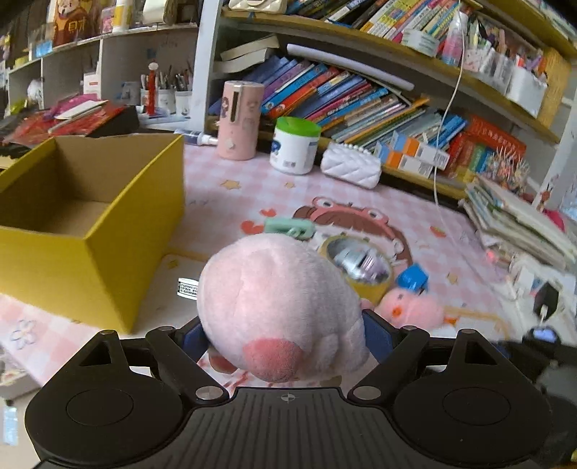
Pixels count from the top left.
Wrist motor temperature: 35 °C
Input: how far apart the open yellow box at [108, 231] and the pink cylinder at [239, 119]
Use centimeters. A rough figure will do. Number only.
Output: 40
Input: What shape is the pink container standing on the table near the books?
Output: A cylinder
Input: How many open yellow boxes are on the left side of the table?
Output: One
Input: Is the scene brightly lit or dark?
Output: The scene is brightly lit.
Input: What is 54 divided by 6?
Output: Nine
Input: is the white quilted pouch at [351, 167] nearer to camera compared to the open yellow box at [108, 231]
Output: no
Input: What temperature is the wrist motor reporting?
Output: The wrist motor is reporting 35 °C.
